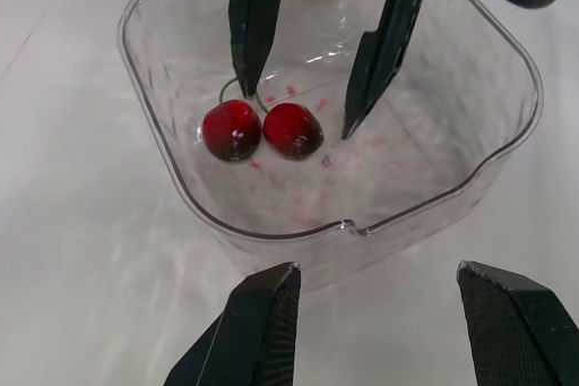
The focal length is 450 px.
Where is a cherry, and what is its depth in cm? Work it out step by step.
Position in the image: (231, 125)
Opposite edges: (231, 100), (231, 161)
Apparent span = 161 - 100 = 61 px
Physical span ~ 3.3 cm
Depth = focal length * physical span / apparent span = 450 * 3.3 / 61 = 24.3 cm
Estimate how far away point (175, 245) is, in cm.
22.8
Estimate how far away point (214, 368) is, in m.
0.06
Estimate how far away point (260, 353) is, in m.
0.07
